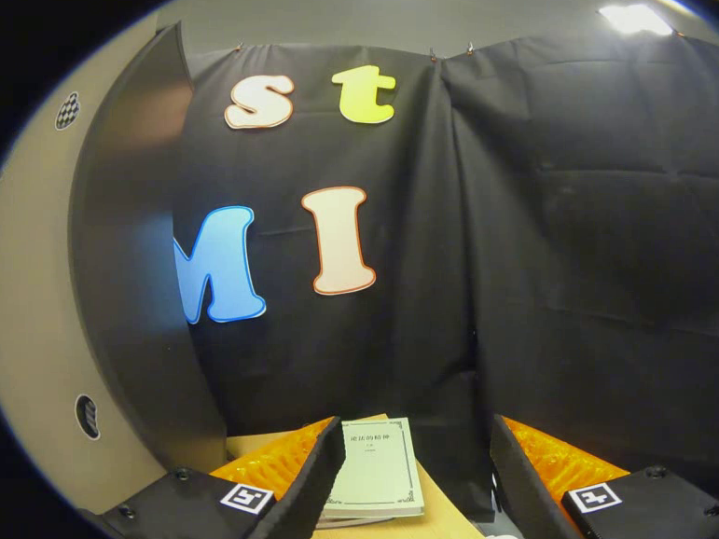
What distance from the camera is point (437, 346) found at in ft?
2.66

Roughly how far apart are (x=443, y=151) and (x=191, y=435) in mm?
988

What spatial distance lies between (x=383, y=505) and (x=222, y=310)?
58.2cm

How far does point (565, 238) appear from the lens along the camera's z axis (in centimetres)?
53.8

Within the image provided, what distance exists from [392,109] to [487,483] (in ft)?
5.01

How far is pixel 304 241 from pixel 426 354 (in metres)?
0.50

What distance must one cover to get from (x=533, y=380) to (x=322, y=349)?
0.56 metres

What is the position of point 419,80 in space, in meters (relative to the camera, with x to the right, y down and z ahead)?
(0.166, -0.775, 0.854)

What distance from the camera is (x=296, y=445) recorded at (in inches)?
4.43

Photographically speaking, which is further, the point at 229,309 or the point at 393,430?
the point at 229,309

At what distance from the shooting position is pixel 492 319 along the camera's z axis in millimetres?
675

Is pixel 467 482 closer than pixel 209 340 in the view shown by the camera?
No

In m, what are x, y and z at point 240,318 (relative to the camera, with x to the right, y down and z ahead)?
(-0.301, 0.128, 0.694)

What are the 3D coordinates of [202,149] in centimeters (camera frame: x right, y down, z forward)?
(-41.7, -35.4, 63.7)

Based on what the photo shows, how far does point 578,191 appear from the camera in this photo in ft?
1.64

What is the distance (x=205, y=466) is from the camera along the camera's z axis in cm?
33.0

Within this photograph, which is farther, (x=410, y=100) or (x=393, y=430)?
(x=410, y=100)

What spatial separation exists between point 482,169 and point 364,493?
0.87 metres

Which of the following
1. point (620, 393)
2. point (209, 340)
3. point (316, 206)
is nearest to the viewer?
point (620, 393)

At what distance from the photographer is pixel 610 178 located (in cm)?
42.9

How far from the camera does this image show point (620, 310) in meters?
0.42

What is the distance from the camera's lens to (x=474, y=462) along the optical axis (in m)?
0.77

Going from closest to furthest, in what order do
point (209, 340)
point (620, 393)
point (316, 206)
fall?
point (620, 393) → point (209, 340) → point (316, 206)
